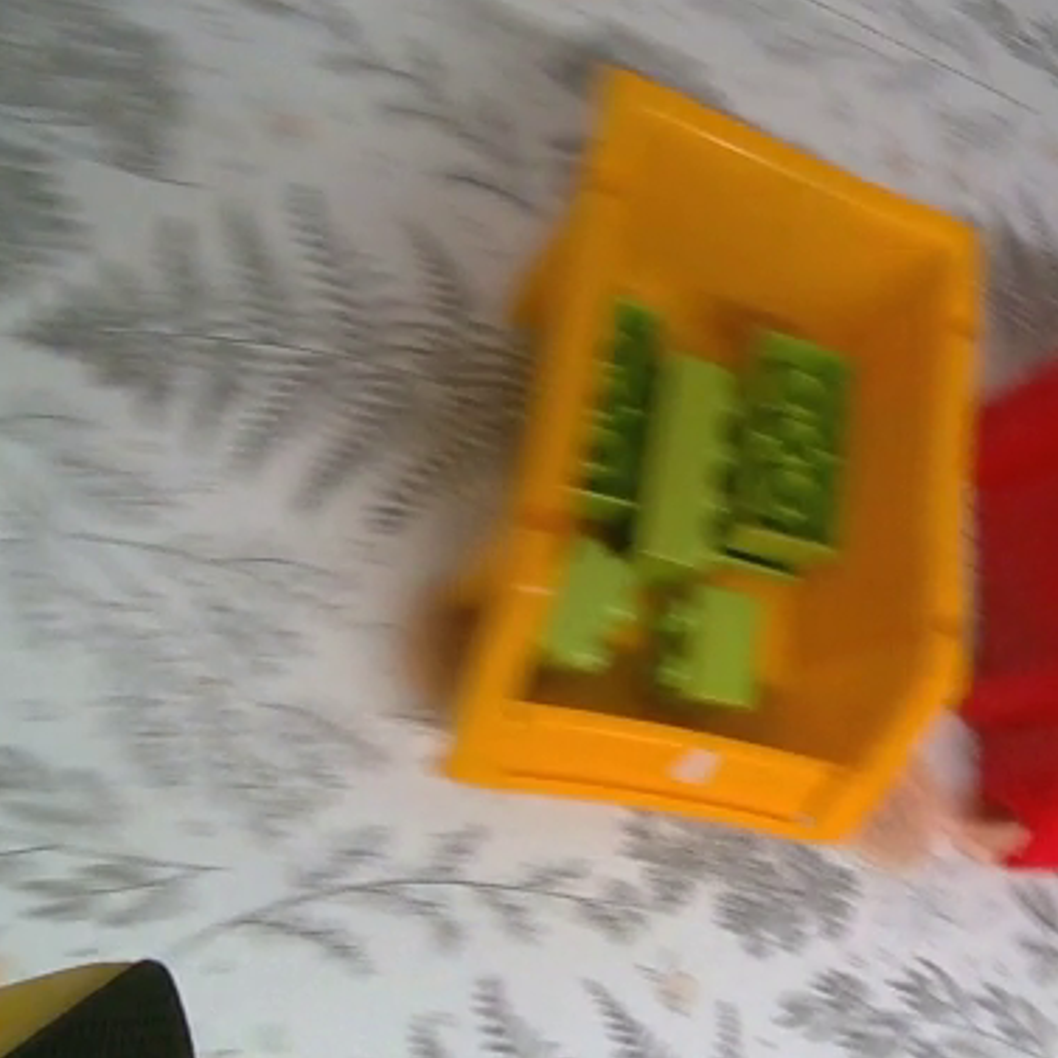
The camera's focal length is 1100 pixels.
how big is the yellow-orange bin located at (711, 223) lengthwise About 18.0 centimetres.
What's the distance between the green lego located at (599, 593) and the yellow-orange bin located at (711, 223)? 11.3 centimetres or so.
